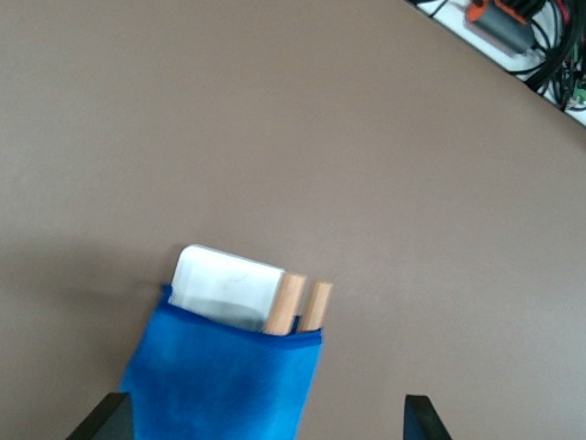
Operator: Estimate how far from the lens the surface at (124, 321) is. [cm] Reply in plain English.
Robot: The distance between the lens and the surface at (124, 321) is 36.6 cm.
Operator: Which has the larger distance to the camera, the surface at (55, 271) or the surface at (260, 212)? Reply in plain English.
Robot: In terms of distance to the camera, between the surface at (55, 271) and the surface at (260, 212) the larger belongs to the surface at (260, 212).
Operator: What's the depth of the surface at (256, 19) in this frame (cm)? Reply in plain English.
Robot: The camera is separated from the surface at (256, 19) by 42.5 cm.
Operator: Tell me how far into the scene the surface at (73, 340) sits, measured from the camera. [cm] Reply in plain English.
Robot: From the lens, the surface at (73, 340) is about 34.8 cm away.
